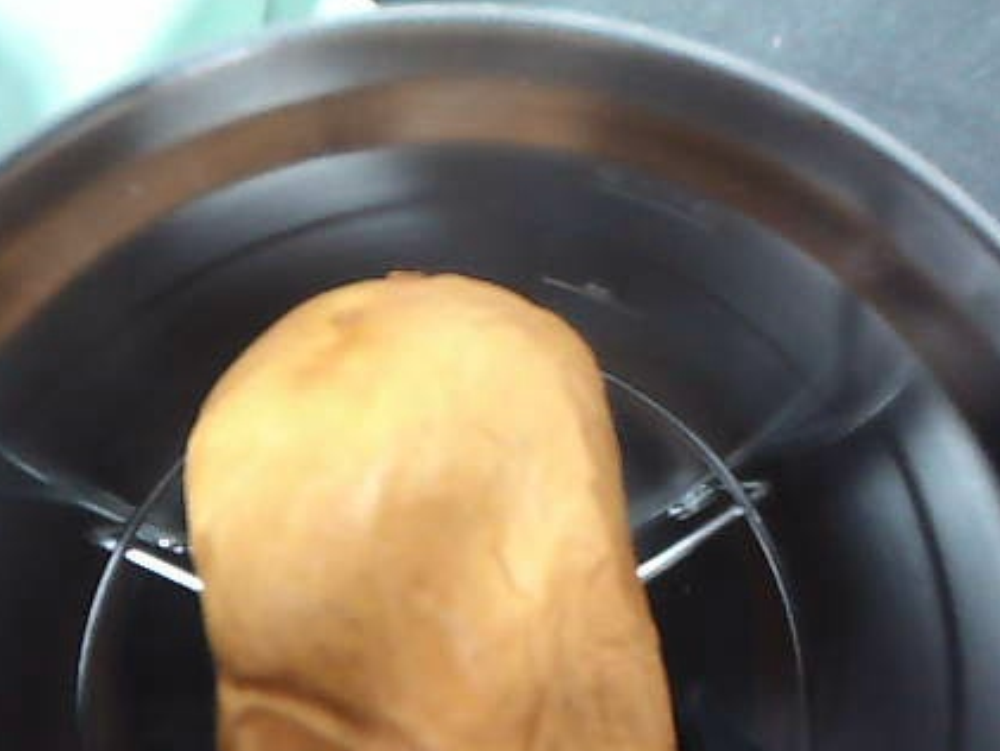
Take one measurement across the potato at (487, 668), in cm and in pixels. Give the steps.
True size ≈ 4.4 cm
Opposite edges: (217, 705), (658, 646)
Apparent size = √((658 − 217)² + (705 − 646)²) = 445 px
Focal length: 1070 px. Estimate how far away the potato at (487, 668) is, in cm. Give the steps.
Distance = focal length × true size / apparent size = 1070 × 4.4 / 445 = 10.6 cm
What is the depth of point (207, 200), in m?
0.112
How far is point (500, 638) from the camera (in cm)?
10.2
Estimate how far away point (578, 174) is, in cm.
11.5
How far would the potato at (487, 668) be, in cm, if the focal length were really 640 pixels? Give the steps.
Distance = focal length × true size / apparent size = 640 × 4.4 / 445 = 6.3 cm
